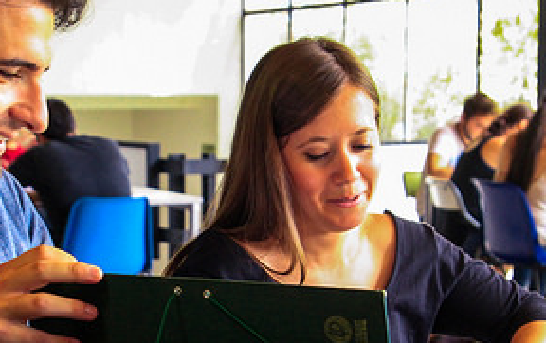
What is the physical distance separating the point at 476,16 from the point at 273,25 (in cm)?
282

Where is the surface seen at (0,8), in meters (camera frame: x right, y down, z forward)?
(-0.32, -0.19, 1.28)

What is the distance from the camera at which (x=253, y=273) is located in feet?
6.00

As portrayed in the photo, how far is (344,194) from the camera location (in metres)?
1.82

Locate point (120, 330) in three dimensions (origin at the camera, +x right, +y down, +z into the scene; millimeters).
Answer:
(-148, 154, 1047)

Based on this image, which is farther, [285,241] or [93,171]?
[93,171]

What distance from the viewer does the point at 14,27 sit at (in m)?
1.29

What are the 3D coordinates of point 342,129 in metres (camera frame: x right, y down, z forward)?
(0.11, -0.07, 1.83)

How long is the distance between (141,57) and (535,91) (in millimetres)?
4561

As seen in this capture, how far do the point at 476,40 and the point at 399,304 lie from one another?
7.28 m

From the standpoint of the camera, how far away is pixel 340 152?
1.83 m

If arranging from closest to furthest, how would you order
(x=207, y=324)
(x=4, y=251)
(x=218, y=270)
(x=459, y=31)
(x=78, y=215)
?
(x=207, y=324)
(x=4, y=251)
(x=218, y=270)
(x=78, y=215)
(x=459, y=31)

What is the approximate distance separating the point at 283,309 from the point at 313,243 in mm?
944

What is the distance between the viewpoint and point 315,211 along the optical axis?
73.1 inches

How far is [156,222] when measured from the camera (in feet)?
21.8

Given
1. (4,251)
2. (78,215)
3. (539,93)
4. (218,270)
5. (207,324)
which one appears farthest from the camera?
(539,93)

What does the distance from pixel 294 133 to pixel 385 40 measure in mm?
8135

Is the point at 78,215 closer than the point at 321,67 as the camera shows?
No

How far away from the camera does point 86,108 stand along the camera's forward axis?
12171mm

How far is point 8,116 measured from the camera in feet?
4.22

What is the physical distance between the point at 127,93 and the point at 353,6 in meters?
2.51

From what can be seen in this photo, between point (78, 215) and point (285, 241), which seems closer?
point (285, 241)

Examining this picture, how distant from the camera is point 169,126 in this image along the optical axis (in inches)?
491
